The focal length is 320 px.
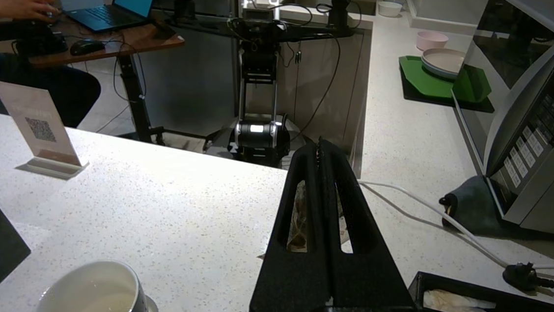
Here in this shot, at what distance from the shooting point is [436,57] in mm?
1001

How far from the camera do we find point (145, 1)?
1419mm

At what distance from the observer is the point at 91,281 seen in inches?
13.67

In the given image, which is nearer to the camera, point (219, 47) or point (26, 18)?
point (26, 18)

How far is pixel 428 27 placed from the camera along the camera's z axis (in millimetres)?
1376

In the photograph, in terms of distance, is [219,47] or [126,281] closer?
[126,281]

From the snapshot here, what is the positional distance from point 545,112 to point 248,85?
118.6 centimetres

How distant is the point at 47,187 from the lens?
56.2 centimetres

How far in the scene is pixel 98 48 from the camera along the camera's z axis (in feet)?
3.934

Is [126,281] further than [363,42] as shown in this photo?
No

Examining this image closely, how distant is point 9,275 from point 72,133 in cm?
33.8

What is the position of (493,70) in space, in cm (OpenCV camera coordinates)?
(44.5, -17.7, 63.1)

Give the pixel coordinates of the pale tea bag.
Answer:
(298, 217)

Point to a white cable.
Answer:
(457, 227)

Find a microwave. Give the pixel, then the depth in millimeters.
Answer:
(541, 109), 449 millimeters

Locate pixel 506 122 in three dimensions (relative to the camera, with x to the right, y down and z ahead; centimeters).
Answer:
(38.1, -5.6, 50.7)

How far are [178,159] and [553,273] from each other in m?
0.649

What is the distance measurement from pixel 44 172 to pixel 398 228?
630 millimetres

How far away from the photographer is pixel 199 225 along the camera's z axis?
50.1cm

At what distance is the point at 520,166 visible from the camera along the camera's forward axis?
0.469 metres
